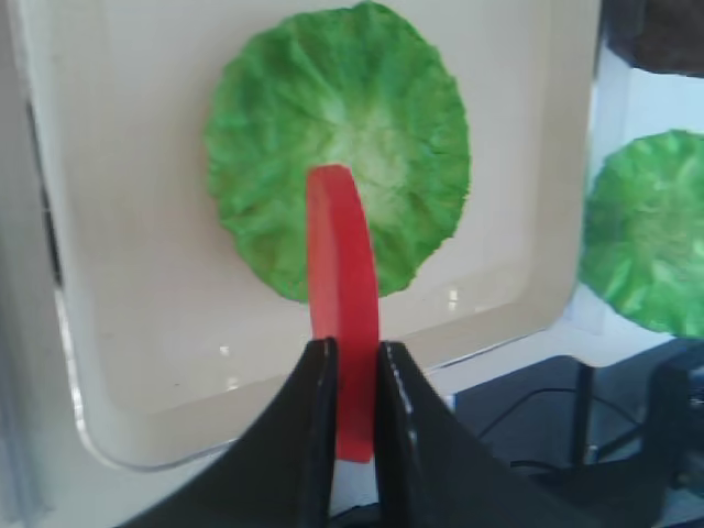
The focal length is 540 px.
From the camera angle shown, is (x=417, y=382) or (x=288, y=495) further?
(x=417, y=382)

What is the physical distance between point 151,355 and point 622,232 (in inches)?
10.58

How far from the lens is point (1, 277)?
0.181 meters

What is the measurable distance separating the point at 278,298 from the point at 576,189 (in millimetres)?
169

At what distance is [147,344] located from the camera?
0.210 metres

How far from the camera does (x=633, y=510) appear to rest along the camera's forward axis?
0.433 meters

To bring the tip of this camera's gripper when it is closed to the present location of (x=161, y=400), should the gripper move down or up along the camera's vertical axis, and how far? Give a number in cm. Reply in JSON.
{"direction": "down", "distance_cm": 3.6}

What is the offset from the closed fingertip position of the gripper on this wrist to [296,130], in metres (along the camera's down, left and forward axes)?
(-0.070, 0.023, 0.083)

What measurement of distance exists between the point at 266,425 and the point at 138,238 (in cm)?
13.9

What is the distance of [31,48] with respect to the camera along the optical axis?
0.174 metres

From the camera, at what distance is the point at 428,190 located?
0.239 m

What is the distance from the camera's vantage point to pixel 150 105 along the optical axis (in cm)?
19.5

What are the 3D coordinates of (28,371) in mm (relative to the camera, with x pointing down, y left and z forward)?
(46, 114, 190)

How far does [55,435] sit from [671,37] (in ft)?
1.029

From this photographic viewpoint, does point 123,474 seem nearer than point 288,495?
No

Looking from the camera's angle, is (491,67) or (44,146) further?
(491,67)

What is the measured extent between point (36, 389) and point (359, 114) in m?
0.156

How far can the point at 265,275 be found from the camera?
20.4cm

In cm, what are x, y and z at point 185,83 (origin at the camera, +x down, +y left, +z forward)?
(-5.8, 6.2, 19.9)

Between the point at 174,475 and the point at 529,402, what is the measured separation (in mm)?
260

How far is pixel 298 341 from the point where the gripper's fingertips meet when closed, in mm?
127

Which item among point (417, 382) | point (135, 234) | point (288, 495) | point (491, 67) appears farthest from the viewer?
point (491, 67)

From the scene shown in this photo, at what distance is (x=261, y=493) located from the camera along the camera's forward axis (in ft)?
0.209

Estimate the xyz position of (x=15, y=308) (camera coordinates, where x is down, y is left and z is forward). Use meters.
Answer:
(0.023, 0.115, 0.185)

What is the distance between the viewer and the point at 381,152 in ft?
0.734

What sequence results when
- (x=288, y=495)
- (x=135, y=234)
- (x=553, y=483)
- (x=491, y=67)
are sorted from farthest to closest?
(x=553, y=483) > (x=491, y=67) > (x=135, y=234) > (x=288, y=495)

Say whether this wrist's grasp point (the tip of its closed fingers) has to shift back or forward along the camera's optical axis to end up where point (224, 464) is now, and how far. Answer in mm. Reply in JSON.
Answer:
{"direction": "back", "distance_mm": 50}
